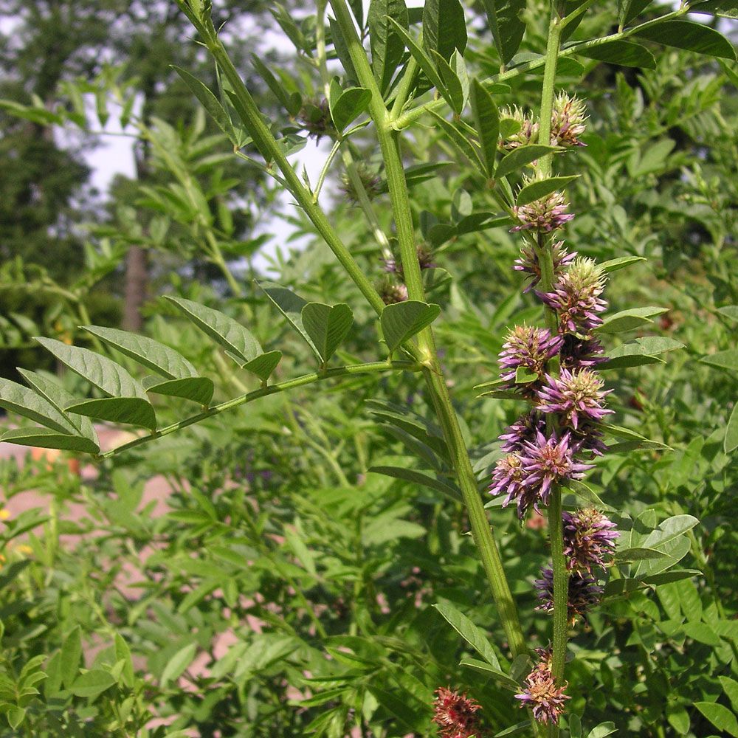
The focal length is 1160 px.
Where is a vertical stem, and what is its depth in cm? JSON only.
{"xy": [550, 322], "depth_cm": 33.3}
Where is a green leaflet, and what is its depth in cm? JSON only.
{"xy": [145, 352], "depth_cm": 36.8}
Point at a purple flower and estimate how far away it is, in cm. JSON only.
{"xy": [578, 297], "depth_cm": 32.3}
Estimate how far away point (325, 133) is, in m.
0.434
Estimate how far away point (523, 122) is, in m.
0.339
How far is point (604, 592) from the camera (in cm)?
35.4
